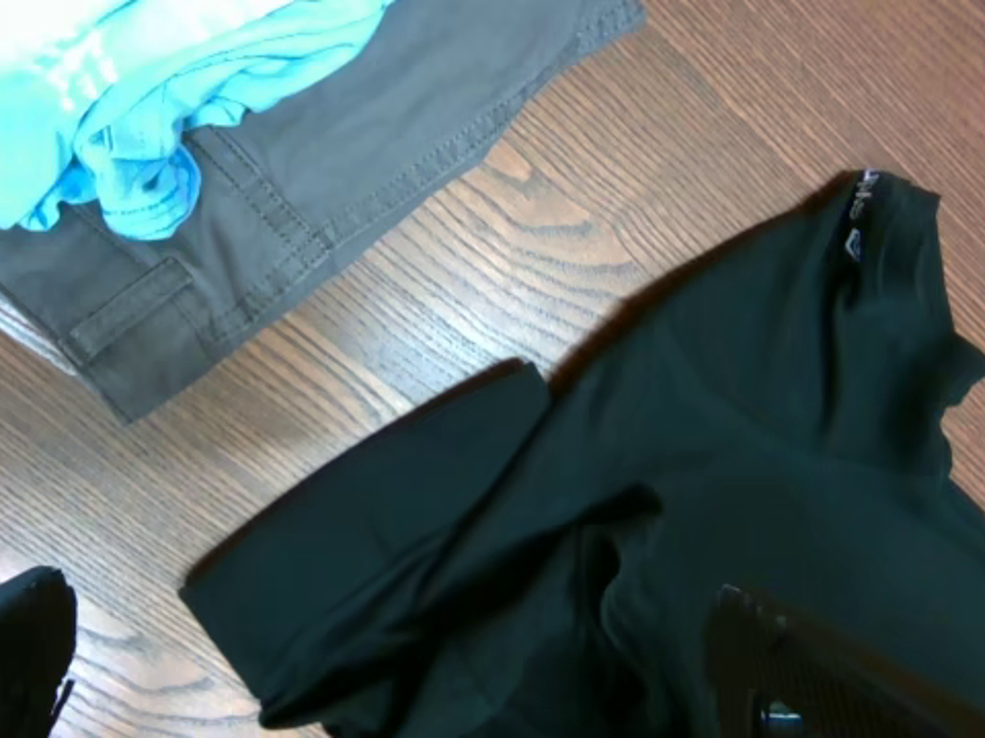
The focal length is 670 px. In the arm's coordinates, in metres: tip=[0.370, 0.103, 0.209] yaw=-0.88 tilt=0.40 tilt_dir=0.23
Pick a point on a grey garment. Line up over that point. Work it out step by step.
Grey garment: pixel (325, 165)
Spot straight below the gripper: (306, 397)
Error right in the picture: about 0.003 m
Error up in the picture: about 0.092 m
Picture right, in the arm's axes = (cos(yaw), sin(yaw)) = (cos(-0.88), sin(-0.88)) = (0.637, -0.771)
Picture up, in the arm's axes = (-sin(yaw), cos(yaw)) = (0.771, 0.637)
Move = error right * picture right + error up * picture up = 0.003 * (0.637, -0.771) + 0.092 * (0.771, 0.637) = (0.073, 0.056) m
New position = tip + move = (0.370, 0.103) + (0.073, 0.056) = (0.443, 0.159) m
Distance to move = sqrt(0.073^2 + 0.056^2) = 0.092 m
Lined up before moving (within 0.02 m)? 0.092 >= 0.02, so no
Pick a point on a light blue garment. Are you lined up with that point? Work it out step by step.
Light blue garment: pixel (29, 99)
Spot straight below the gripper: (306, 397)
Error right in the picture: about -0.087 m
Error up in the picture: about 0.105 m
Picture right, in the arm's axes = (cos(yaw), sin(yaw)) = (cos(-0.88), sin(-0.88)) = (0.637, -0.771)
Picture up, in the arm's axes = (-sin(yaw), cos(yaw)) = (0.771, 0.637)
Move = error right * picture right + error up * picture up = -0.087 * (0.637, -0.771) + 0.105 * (0.771, 0.637) = (0.026, 0.134) m
New position = tip + move = (0.370, 0.103) + (0.026, 0.134) = (0.396, 0.237) m
Distance to move = sqrt(0.026^2 + 0.134^2) = 0.136 m
Lined up (within 0.02 m)? 0.136 >= 0.02, so no
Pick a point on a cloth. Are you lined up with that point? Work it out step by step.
Cloth: pixel (462, 593)
Spot straight below the gripper: (306, 397)
Error right in the picture: about 0.071 m
Error up in the picture: about -0.093 m
Picture right, in the arm's axes = (cos(yaw), sin(yaw)) = (cos(-0.88), sin(-0.88)) = (0.637, -0.771)
Picture up, in the arm's axes = (-sin(yaw), cos(yaw)) = (0.771, 0.637)
Move = error right * picture right + error up * picture up = 0.071 * (0.637, -0.771) + (-0.093) * (0.771, 0.637) = (-0.026, -0.114) m
New position = tip + move = (0.370, 0.103) + (-0.026, -0.114) = (0.344, -0.011) m
Distance to move = sqrt((-0.026)^2 + (-0.114)^2) = 0.117 m
Lined up (within 0.02 m)? 0.117 >= 0.02, so no
